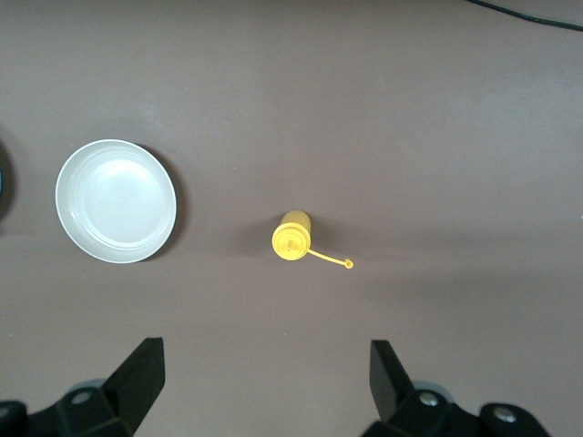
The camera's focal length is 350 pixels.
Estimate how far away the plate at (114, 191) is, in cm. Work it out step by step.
Real span: about 20.0 cm
Edges: (116, 139), (116, 262)
Span in pixels = 262 - 139 = 123 px
Distance = focal length * real span / span in pixels = 350 * 20.0 / 123 = 56.9 cm
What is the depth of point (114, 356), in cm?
63.1
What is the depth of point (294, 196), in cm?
56.7
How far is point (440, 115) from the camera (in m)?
0.535
